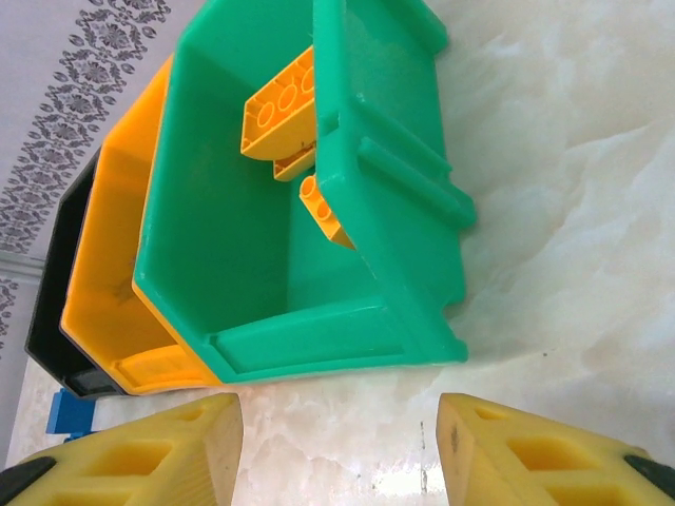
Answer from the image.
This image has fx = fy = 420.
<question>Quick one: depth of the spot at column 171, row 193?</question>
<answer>18.6 cm.</answer>
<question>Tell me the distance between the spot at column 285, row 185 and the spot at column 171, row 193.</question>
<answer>7.1 cm.</answer>
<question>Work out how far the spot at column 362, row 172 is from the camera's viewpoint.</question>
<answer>10.3 cm.</answer>
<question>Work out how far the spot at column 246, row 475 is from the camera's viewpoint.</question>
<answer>22.0 cm.</answer>
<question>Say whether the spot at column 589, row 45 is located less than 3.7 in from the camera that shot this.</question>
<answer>No.</answer>
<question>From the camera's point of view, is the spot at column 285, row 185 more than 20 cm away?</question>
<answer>Yes.</answer>
